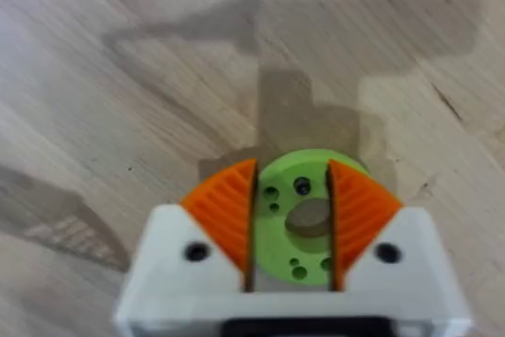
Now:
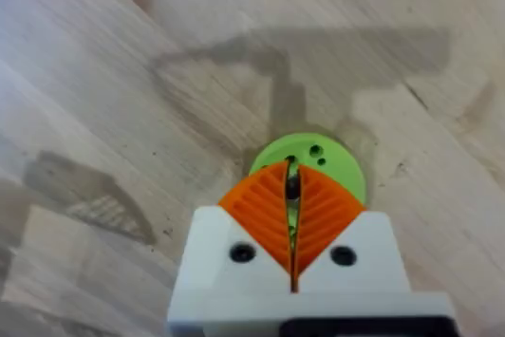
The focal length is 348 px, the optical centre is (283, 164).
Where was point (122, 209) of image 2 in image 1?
[92, 232]
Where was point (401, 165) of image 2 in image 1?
[425, 186]
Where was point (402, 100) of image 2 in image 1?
[431, 109]
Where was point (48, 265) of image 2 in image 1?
[6, 295]
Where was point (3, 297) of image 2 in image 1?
out of view
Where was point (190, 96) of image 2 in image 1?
[173, 101]
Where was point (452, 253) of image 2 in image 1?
[478, 285]
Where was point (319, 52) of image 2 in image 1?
[333, 50]
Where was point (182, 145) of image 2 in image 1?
[164, 160]
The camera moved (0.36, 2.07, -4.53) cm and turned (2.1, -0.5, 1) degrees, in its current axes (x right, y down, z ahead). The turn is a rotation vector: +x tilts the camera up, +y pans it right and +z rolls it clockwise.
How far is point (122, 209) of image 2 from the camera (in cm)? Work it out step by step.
Match in image 1: (92, 232)
Lens distortion: small
Without the rotation = (92, 232) rotated by (-2.1, 0.5, -1) degrees = (96, 248)
Parallax in y = 248 - 209 = 39 px
Pixels from centre = 248 - 164 = 84 px
Depth = (focal length * move down - pixels from centre * move ahead) / parallax = (348 * 2.07 - 84 * (-4.53)) / 39 = (720.36 - (-380.52)) / 39 = 1100.88 / 39 = 28.2 cm
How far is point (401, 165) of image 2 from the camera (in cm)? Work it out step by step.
Match in image 1: (425, 186)
Lens distortion: small
Without the rotation = (425, 186) rotated by (-2.1, 0.5, -1) degrees = (429, 196)
Parallax in y = 196 - 165 = 31 px
Pixels from centre = 196 - 164 = 32 px
Depth = (focal length * move down - pixels from centre * move ahead) / parallax = (348 * 2.07 - 32 * (-4.53)) / 31 = (720.36 - (-144.96)) / 31 = 865.32 / 31 = 27.9 cm
